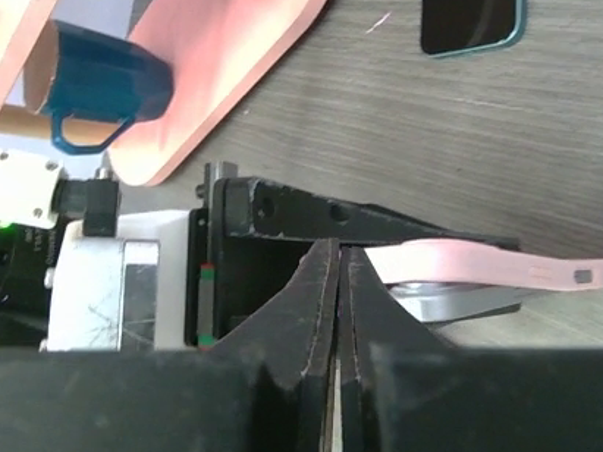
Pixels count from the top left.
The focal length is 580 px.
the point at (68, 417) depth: 3cm
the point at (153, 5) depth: 59cm
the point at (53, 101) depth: 48cm
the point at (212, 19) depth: 51cm
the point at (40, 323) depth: 23cm
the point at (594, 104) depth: 28cm
